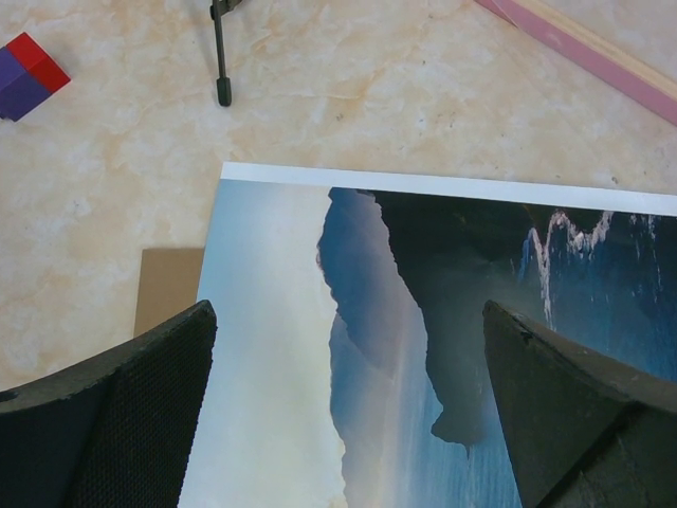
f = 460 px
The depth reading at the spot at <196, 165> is 36.7 centimetres.
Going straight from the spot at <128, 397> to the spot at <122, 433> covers 0.7 centimetres.
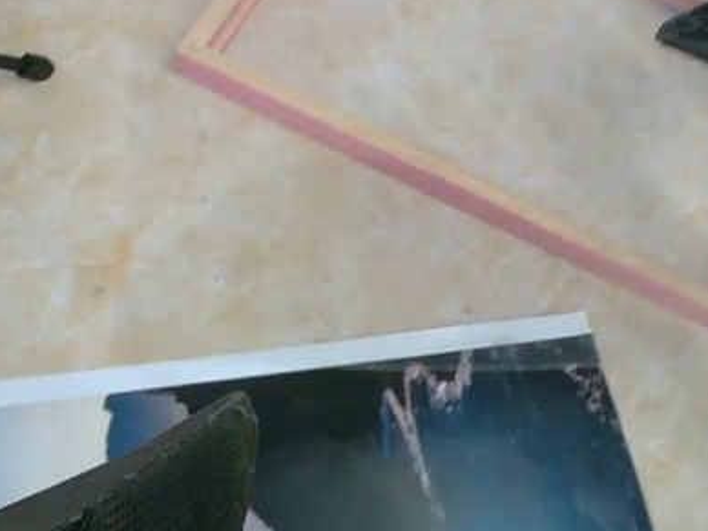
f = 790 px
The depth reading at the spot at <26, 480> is 42.2 centimetres.
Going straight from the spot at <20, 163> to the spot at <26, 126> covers 2.6 centimetres.
